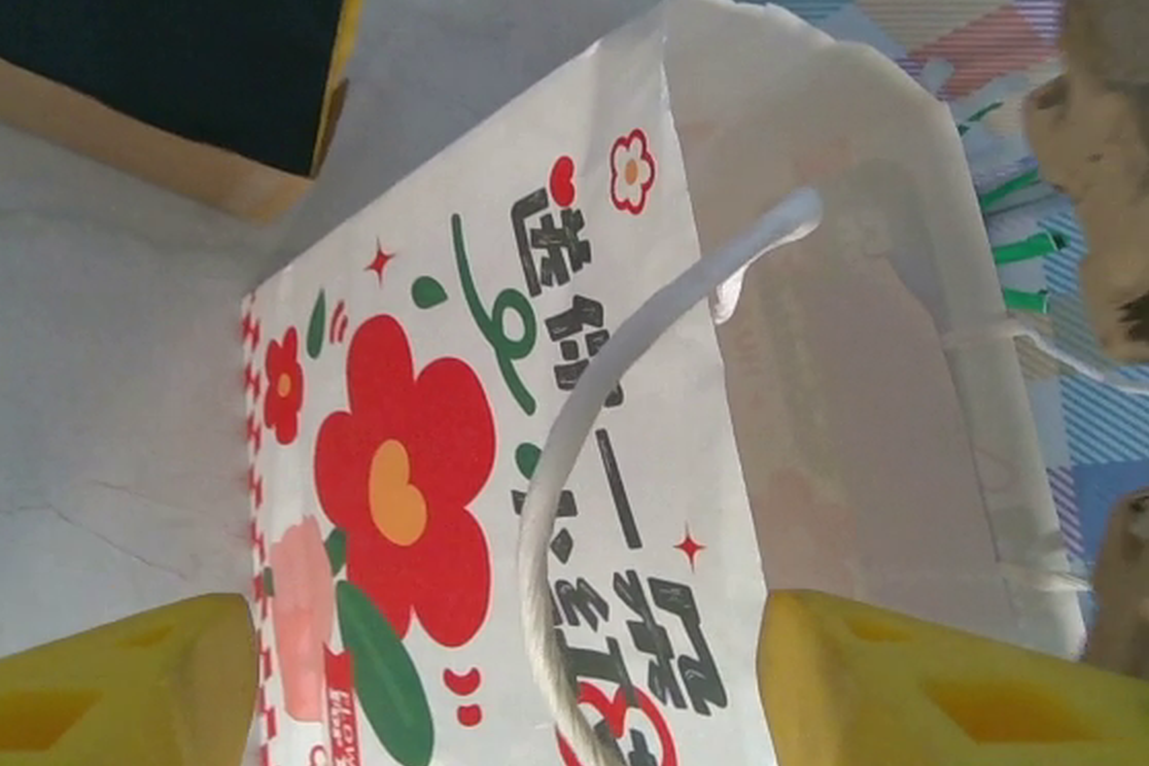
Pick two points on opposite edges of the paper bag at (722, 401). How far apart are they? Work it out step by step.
Real span ≈ 28.6 cm
Edges: (247, 424), (1021, 387)
Span in the image = √((1021 - 247)² + (424 - 387)²) = 775 px
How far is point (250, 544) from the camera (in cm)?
34.8
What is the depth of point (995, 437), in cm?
23.7
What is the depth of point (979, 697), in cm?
7.0
